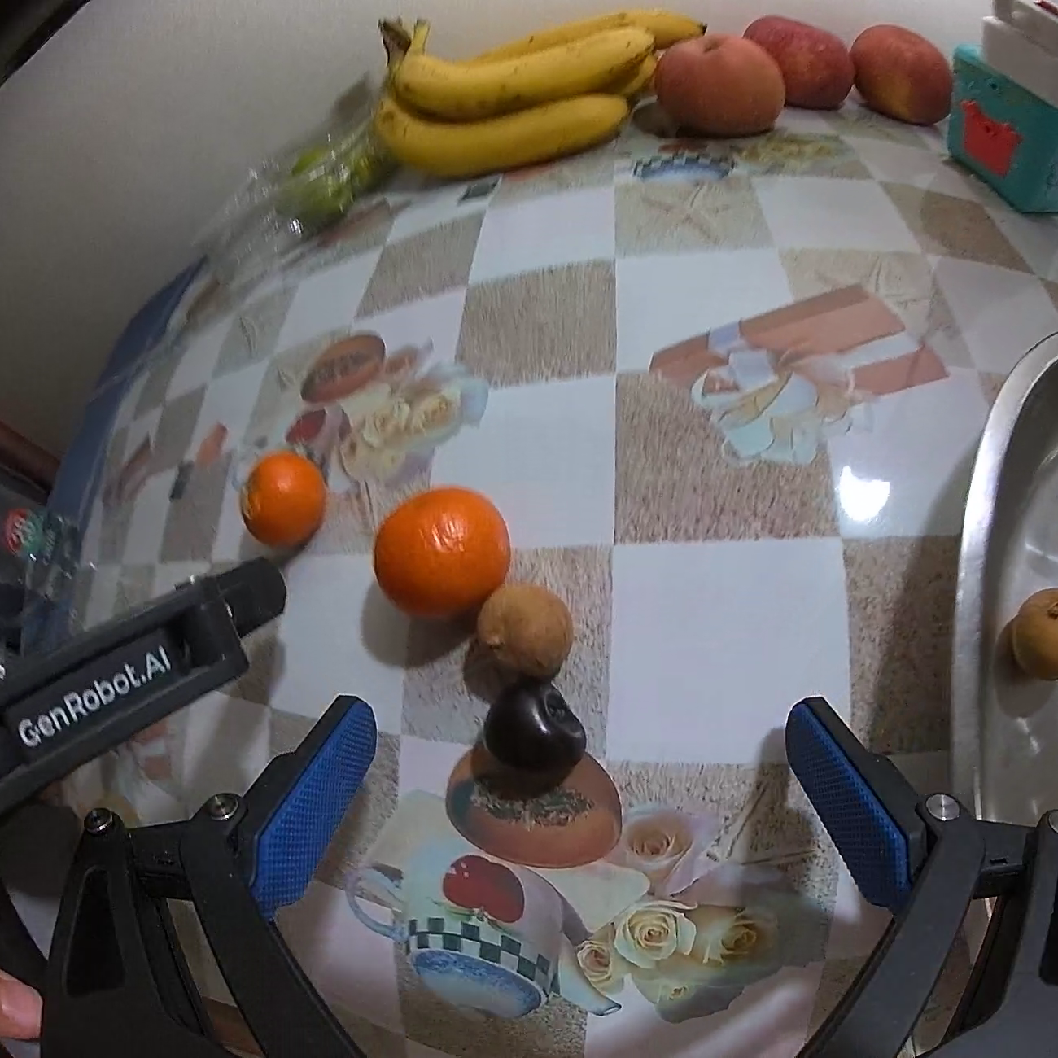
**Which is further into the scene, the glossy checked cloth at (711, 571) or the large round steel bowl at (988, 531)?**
glossy checked cloth

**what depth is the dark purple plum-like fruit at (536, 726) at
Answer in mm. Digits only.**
116

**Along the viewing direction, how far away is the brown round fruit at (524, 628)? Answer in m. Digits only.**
0.12

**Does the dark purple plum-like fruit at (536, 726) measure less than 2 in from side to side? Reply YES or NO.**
YES

